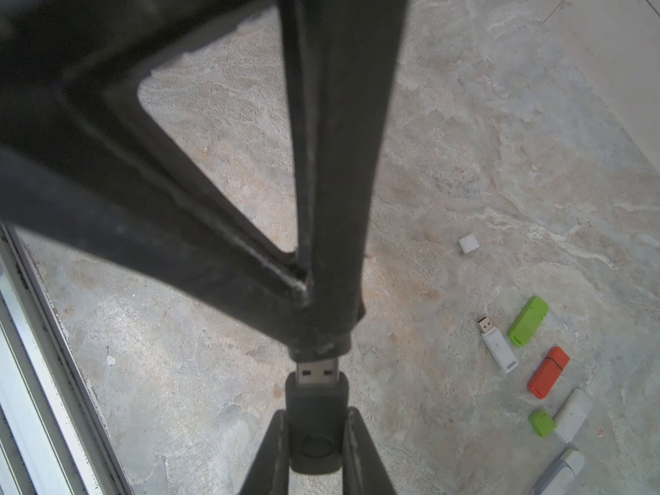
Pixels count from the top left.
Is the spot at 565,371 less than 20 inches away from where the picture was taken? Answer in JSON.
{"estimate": true}
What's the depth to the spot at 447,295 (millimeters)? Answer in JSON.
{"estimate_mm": 308}
